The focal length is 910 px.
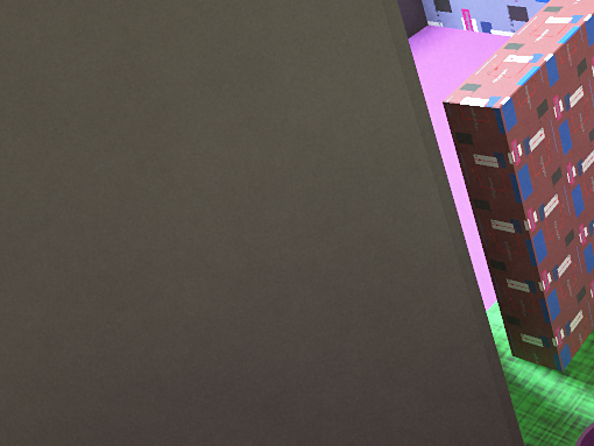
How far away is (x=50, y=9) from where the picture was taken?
39.0cm

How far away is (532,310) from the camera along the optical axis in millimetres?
776

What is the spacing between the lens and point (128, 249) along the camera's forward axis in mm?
456

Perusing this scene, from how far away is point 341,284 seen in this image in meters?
0.484

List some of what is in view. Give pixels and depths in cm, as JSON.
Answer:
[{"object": "box", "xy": [558, 169], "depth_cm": 73.4}]

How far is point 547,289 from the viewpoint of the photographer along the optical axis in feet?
2.482

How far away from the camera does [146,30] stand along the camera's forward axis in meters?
0.399

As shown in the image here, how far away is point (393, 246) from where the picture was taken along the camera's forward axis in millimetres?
475
